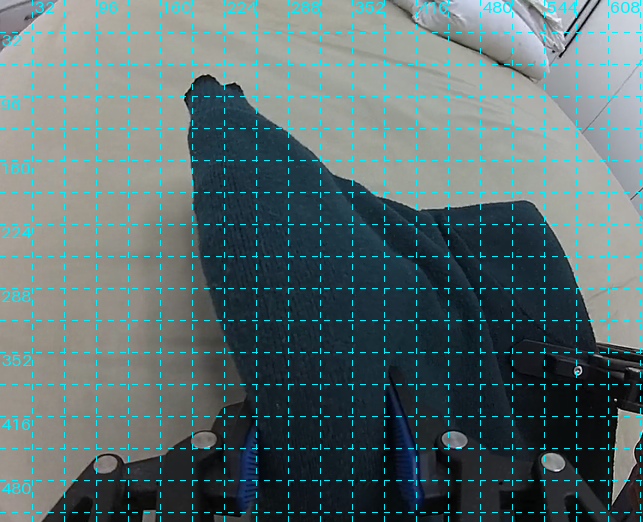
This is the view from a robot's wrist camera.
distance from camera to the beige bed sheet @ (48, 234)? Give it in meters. about 0.198 metres
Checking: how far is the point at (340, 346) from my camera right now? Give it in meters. about 0.088 metres
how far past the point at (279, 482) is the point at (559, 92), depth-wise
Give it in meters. about 1.493 metres
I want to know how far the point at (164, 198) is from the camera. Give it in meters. about 0.249 metres
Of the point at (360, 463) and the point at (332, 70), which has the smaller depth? the point at (360, 463)
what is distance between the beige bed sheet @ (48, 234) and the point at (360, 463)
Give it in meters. about 0.260 metres
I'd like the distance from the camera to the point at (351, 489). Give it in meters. about 0.075 metres
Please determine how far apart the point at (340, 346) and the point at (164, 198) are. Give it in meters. about 0.218 metres
